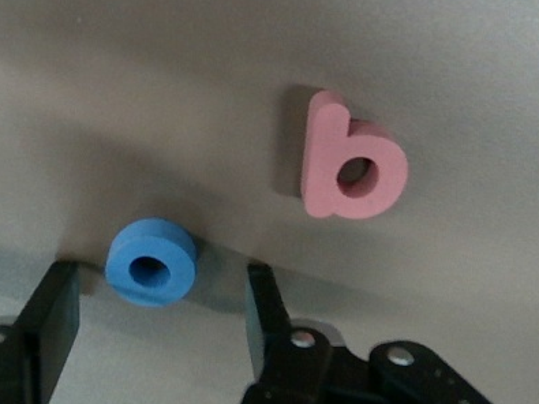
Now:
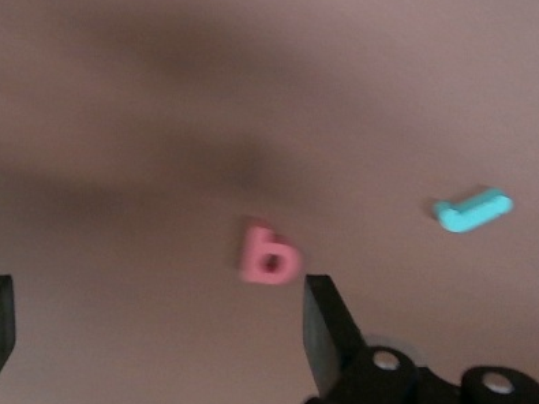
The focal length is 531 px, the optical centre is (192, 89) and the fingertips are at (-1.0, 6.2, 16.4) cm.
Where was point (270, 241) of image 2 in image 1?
[356, 132]
